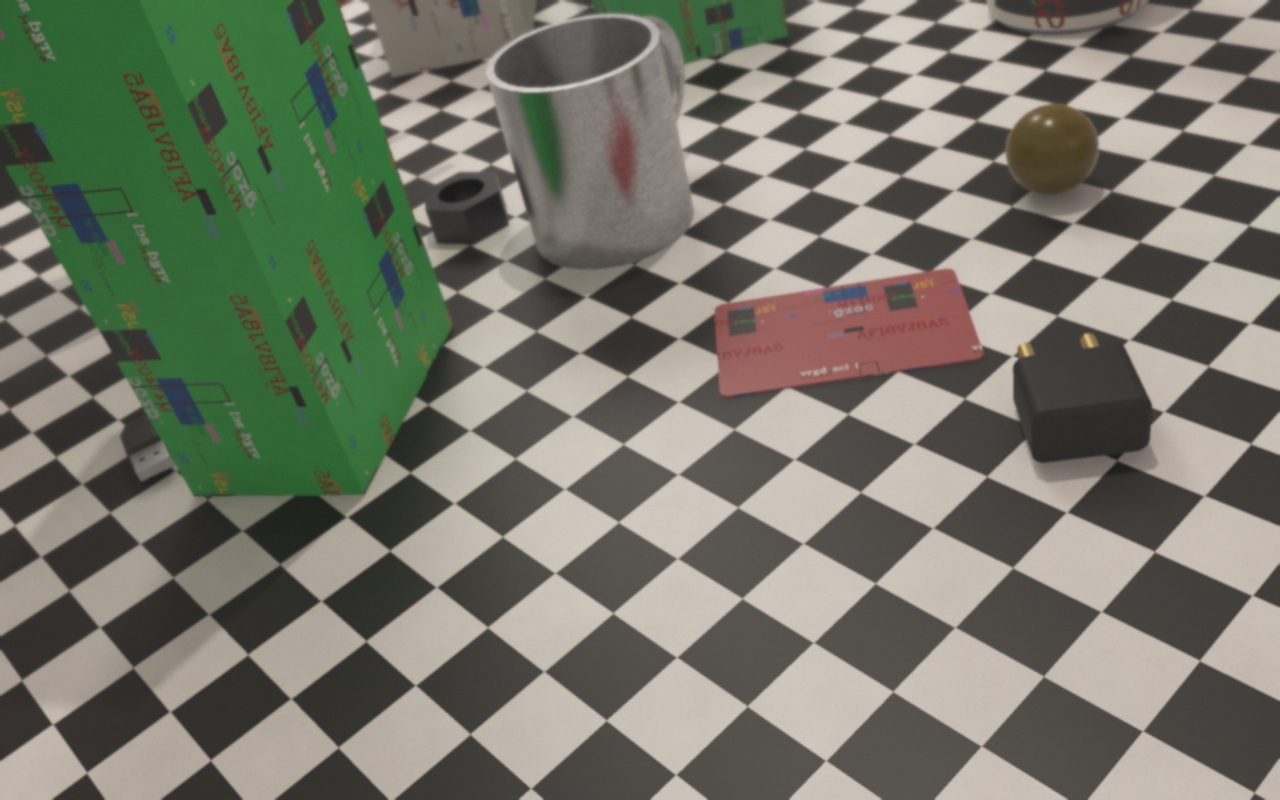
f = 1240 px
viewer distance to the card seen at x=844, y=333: 42.2 cm.
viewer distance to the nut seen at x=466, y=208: 51.3 cm.
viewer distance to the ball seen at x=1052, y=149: 44.3 cm.
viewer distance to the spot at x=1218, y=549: 31.9 cm.
